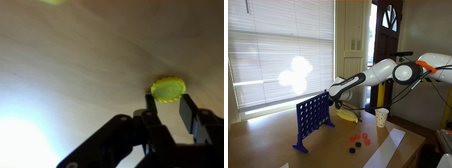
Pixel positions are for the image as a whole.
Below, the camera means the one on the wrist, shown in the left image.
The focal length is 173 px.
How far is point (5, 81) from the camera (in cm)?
14.0
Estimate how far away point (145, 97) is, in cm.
15.9
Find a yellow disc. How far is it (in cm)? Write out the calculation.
Location: (168, 88)
Edges: (150, 89), (186, 89)
Size in pixels = 186 - 150 = 36 px
True size ≈ 3.3 cm
Depth = focal length × true size / size in pixels = 173 × 3.3 / 36 = 15.9 cm
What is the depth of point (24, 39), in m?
0.11
